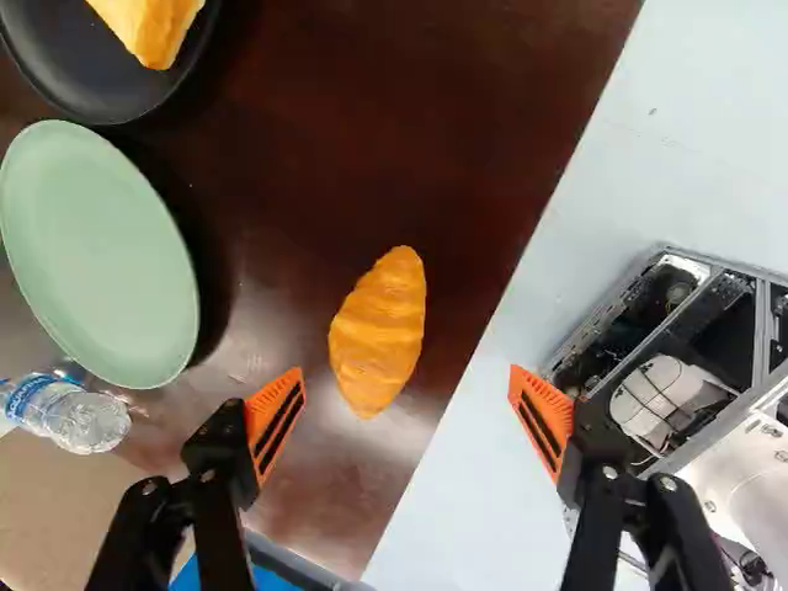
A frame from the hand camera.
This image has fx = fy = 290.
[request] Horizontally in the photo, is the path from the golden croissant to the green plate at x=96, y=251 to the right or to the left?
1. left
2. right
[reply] 1.
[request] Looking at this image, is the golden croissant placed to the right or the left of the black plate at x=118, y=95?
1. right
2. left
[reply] 1.
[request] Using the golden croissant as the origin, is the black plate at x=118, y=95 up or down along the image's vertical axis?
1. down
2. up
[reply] 2.
